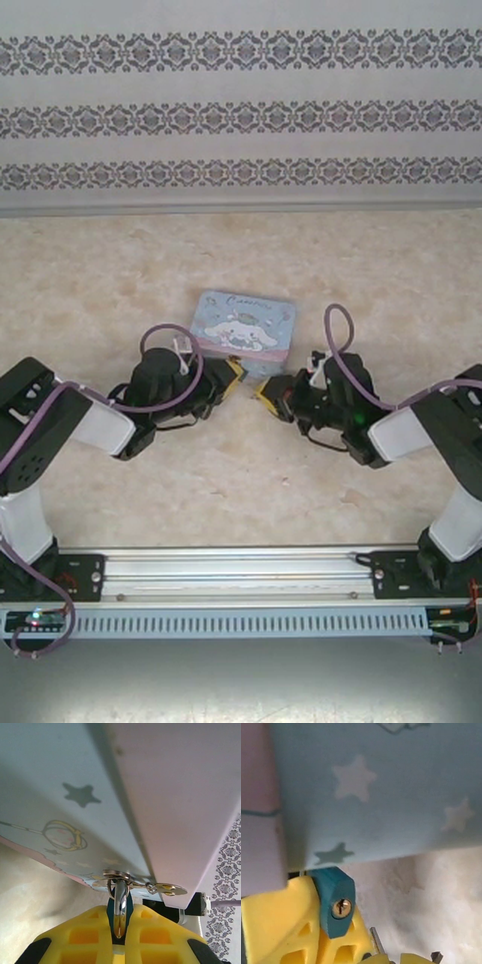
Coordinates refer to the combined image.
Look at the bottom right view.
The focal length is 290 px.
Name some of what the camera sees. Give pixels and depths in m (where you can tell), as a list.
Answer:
- padlock [336,902]: 0.108 m
- key [376,940]

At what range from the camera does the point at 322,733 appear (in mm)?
53

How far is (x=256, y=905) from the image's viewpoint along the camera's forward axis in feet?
0.398

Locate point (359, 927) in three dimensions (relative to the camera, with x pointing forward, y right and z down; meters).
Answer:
(0.125, -0.001, 0.037)

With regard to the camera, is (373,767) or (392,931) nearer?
(373,767)

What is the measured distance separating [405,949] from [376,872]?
0.217 feet

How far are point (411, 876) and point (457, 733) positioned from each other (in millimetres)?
131

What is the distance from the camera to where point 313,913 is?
0.364 feet

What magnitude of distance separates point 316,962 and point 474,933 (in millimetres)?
69

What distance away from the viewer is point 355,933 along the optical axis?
4.88 inches

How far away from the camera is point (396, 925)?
0.728 feet

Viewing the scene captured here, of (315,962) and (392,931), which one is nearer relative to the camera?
(315,962)

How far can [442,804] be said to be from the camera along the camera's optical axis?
0.056 m

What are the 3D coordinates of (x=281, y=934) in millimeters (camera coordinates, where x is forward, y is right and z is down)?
(110, -30, 34)

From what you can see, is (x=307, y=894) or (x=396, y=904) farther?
(x=396, y=904)

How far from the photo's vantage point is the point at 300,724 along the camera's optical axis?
0.052 meters

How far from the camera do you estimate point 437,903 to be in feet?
0.491
